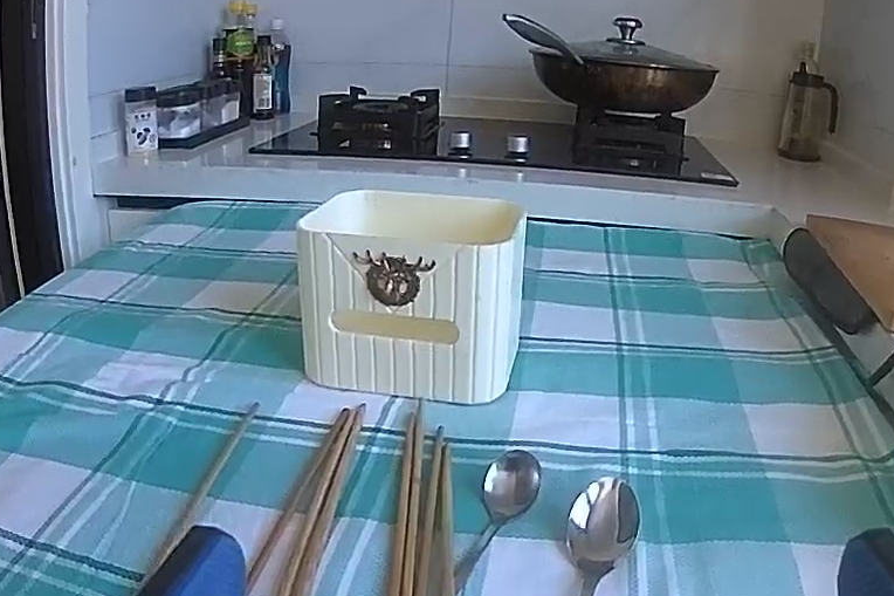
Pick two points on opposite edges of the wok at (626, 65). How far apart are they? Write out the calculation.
Actual size ≈ 29.3 cm
Endpoints: (534, 62), (718, 69)
Size in pixels = √((718 − 534)² + (69 − 62)²) = 184 px
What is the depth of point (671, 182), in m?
1.003
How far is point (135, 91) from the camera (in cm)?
95.4
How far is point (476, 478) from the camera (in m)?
0.441
